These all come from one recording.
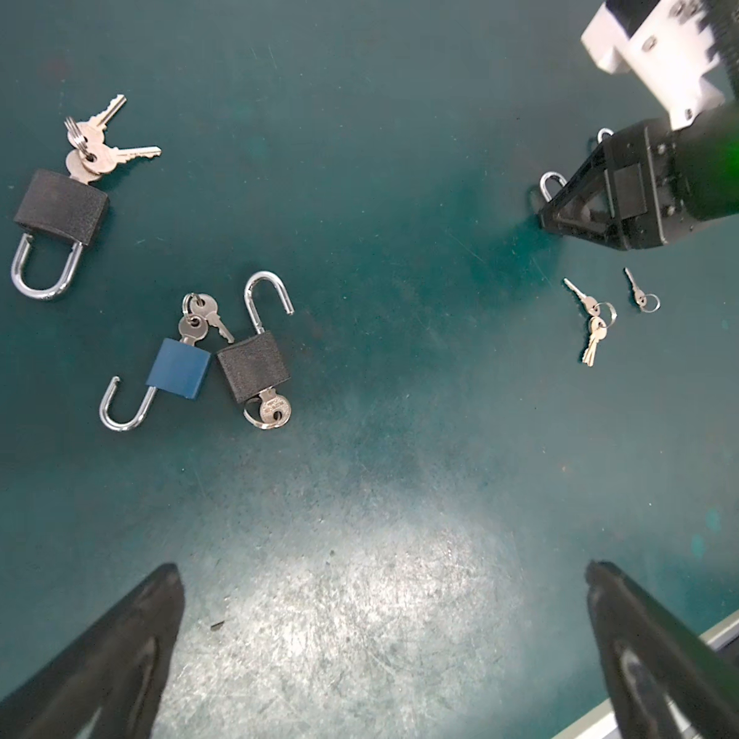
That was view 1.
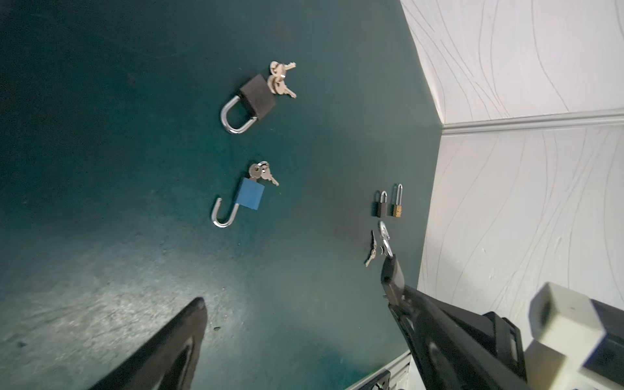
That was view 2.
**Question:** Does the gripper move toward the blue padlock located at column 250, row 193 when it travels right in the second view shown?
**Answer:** nope

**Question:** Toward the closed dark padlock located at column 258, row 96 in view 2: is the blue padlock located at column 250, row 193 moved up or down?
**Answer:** up

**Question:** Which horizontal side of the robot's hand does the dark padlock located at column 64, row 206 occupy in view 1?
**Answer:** left

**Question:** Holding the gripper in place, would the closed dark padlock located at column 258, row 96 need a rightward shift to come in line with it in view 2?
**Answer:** yep

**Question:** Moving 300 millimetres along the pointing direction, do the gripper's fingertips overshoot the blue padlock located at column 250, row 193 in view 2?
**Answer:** yep

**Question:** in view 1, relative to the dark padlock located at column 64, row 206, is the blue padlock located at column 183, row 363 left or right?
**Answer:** right

